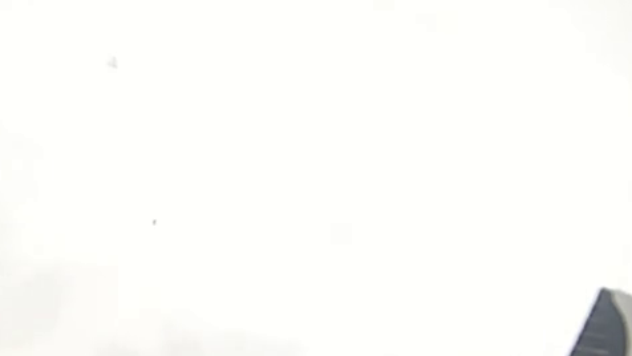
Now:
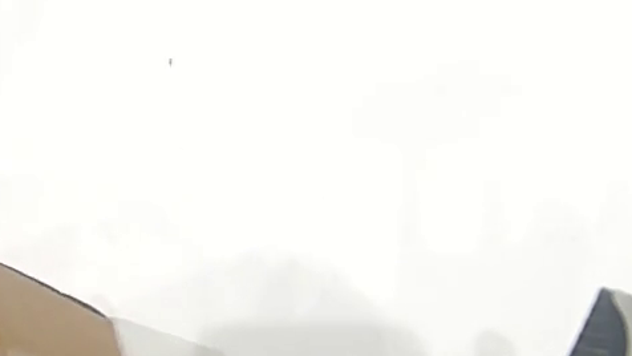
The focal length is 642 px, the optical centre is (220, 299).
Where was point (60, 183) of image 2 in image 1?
[42, 311]
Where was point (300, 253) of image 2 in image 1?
out of view
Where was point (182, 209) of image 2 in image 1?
[141, 341]
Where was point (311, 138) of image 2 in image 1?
[241, 298]
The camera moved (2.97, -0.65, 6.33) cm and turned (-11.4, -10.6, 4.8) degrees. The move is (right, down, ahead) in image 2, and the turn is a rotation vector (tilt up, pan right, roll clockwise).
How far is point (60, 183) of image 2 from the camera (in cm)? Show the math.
Match in image 1: (42, 311)
Lens distortion: small
Corrected for the turn = (42, 311) rotated by (11.4, 10.6, -4.8) degrees = (160, 193)
Shift in x = 160 − 60 = 100 px
Pixels from centre = 160 − 220 = -60 px
Depth = (focal length × move right − pixels from centre × move ahead) ÷ shift = (642 × 2.97 − (-60) × 6.33) ÷ 100 = (1906.74 − (-379.8)) ÷ 100 = 2286.54 ÷ 100 = 22.9 cm
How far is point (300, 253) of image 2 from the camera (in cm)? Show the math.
Match in image 1: out of view, so can't triangulate
Depth ≈ 20.3 cm
